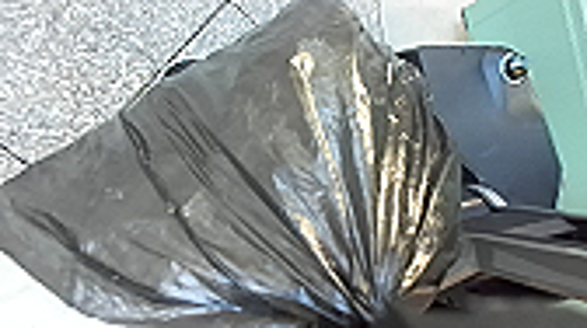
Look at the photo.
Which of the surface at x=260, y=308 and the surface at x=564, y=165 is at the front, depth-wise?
surface at x=260, y=308
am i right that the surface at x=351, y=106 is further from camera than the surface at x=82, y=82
Nope
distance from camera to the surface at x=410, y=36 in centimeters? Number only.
88.8
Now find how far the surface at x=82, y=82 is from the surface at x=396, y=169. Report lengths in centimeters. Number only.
75.6
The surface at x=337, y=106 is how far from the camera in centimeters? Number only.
14.4
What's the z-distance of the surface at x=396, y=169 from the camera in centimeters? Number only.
14.0
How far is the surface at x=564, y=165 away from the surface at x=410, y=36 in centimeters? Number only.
49.8
